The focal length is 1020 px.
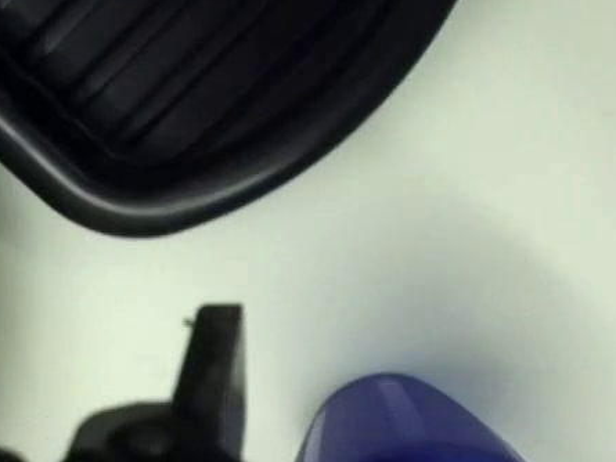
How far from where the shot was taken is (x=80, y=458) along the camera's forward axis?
119 millimetres

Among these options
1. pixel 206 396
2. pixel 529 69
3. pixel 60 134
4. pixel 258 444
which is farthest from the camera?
pixel 258 444

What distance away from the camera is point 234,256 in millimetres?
313

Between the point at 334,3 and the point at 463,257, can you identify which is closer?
the point at 334,3

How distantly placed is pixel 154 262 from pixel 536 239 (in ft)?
0.390

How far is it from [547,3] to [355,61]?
0.210ft

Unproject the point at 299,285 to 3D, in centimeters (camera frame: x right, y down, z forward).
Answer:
(-0.3, 1.7, 31.7)

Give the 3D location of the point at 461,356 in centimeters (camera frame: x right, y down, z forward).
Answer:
(4.9, 4.0, 32.5)

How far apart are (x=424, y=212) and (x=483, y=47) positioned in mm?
53

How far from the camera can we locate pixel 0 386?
0.320 meters

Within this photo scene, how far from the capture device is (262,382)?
324mm

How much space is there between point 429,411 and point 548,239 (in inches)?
2.66

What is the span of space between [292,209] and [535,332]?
88 mm

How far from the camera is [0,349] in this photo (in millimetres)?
317

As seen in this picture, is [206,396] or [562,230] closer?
[206,396]

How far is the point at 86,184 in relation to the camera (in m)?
0.277

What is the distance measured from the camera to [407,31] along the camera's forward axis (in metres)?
0.282

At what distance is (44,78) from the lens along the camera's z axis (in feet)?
0.976

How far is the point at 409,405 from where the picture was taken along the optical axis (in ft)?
0.975

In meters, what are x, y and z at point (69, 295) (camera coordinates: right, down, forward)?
(-0.073, 0.020, 0.314)

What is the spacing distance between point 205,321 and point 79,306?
17.6 centimetres

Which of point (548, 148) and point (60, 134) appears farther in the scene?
point (548, 148)

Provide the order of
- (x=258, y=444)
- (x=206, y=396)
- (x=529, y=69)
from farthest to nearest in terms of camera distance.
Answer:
(x=258, y=444) > (x=529, y=69) > (x=206, y=396)
